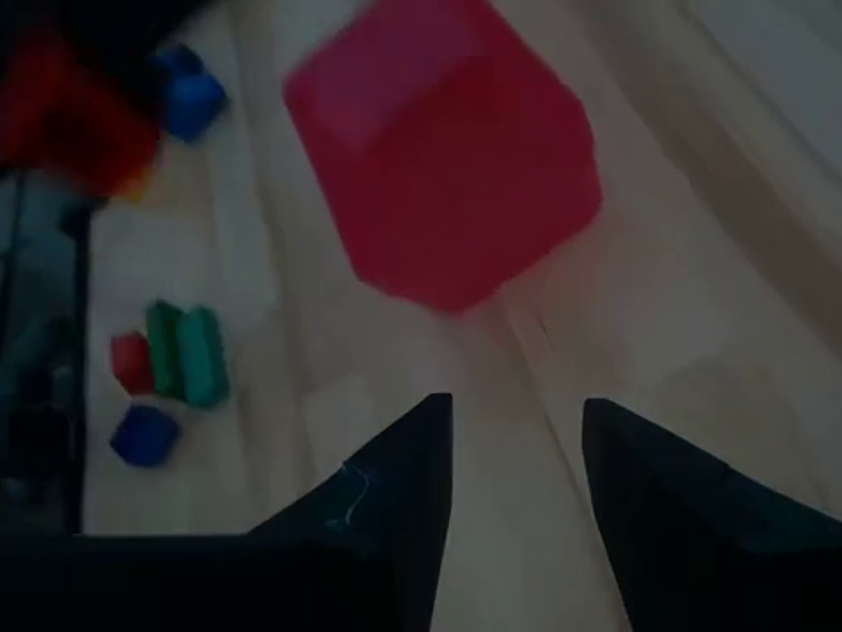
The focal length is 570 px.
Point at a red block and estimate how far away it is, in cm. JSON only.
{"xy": [442, 125], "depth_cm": 37.0}
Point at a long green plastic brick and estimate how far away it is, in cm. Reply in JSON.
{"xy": [162, 315], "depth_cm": 39.5}
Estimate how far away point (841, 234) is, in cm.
24.1
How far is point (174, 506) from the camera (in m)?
0.36
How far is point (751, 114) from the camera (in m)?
0.28
